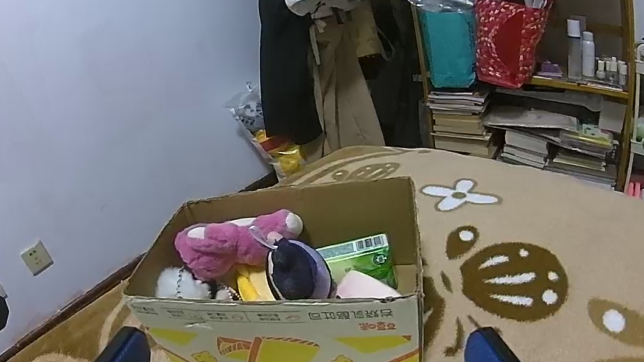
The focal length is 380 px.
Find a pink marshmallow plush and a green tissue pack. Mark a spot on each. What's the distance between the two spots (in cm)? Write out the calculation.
Pink marshmallow plush: pixel (212, 250), depth ≈ 32.4 cm
Green tissue pack: pixel (367, 255), depth ≈ 34.5 cm
Gap across the image ≈ 14.0 cm
Depth gap = 34.5 − 32.4 = 2.1 cm
Total distance = √(gap across the image² + depth gap²) = √(14.0² + 2.1²) = 14.2 cm
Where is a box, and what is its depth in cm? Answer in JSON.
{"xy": [330, 338], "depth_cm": 26.5}
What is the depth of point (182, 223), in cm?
39.2
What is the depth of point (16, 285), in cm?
93.9
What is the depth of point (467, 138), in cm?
113.9
